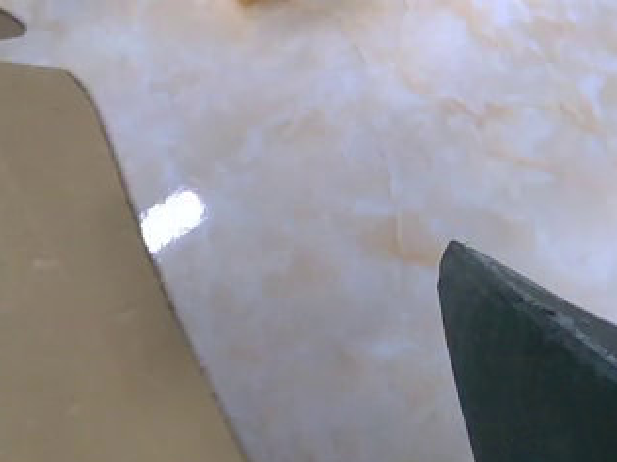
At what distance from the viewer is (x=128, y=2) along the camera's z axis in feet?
1.781

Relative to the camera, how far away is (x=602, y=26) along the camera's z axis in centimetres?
47.5

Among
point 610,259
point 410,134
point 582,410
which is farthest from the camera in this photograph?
point 410,134

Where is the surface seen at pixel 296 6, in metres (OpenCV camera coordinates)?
(-0.008, -0.154, 0.517)

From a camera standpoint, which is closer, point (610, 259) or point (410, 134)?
point (610, 259)

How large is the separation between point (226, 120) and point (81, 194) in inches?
12.20

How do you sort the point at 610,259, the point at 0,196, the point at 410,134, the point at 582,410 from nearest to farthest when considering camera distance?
the point at 582,410 < the point at 0,196 < the point at 610,259 < the point at 410,134

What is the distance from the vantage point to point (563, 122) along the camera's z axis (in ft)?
1.517

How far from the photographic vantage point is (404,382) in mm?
433

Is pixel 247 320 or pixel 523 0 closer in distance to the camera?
pixel 247 320

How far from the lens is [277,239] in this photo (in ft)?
1.542

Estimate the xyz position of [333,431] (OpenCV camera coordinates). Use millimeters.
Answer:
(13, 108, 432)

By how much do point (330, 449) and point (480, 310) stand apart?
316 millimetres

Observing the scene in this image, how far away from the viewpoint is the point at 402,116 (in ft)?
1.575

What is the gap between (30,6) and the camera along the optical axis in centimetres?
55.8

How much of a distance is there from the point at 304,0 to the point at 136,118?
14.1 cm

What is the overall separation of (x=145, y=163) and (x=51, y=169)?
307 millimetres

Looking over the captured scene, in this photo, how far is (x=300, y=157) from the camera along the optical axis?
483 millimetres

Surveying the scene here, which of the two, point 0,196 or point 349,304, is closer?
point 0,196

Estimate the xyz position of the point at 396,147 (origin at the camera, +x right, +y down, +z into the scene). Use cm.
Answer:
(5.3, -5.2, 47.4)

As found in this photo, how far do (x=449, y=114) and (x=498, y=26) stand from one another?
6.8 centimetres

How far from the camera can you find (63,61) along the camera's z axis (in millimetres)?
537

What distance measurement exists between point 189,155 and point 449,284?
368mm
